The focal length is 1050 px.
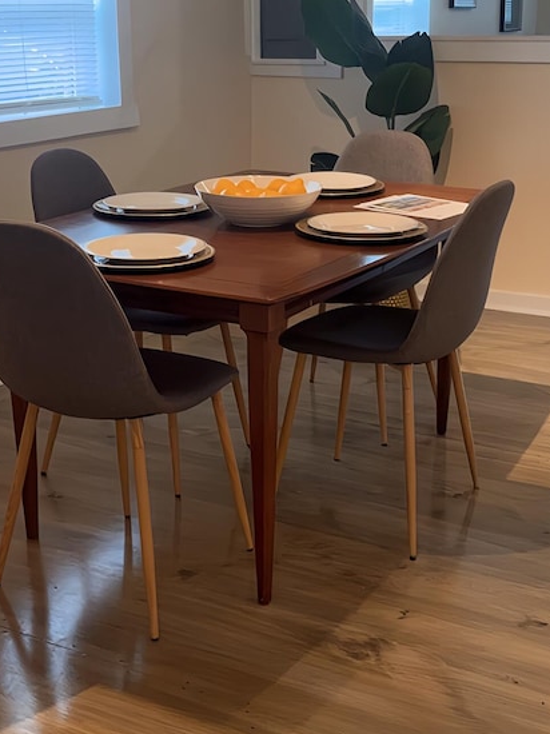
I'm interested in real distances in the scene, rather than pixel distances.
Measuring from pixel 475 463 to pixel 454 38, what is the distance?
2251 mm

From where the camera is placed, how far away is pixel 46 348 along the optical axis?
7.01ft

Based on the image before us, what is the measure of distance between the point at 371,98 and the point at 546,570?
2.39 m

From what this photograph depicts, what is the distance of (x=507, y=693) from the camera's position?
2079mm

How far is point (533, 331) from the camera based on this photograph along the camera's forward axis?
4.30 metres

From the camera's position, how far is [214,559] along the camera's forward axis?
8.45 ft

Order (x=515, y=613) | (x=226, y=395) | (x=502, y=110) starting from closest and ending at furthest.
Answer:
(x=515, y=613) → (x=226, y=395) → (x=502, y=110)

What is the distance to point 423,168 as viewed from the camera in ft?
10.9

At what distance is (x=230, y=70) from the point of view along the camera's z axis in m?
4.88

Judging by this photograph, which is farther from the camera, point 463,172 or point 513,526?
point 463,172

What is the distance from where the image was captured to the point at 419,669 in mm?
2153

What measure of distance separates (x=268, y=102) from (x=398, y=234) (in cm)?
278

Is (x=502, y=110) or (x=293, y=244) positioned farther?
(x=502, y=110)

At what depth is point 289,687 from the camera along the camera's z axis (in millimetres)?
2097

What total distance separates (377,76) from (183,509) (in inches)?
91.0

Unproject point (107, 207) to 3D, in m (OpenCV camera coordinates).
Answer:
(-0.45, -0.43, 2.79)

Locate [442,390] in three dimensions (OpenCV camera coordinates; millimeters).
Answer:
(506, 70, 3181)

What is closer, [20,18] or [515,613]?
[515,613]

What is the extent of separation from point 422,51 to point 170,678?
306 centimetres

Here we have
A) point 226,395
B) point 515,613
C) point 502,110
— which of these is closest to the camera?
point 515,613

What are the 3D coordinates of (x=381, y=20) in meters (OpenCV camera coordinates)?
(0.64, -2.08, 6.20)

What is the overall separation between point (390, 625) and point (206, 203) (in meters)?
1.13

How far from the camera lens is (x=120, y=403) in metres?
2.17
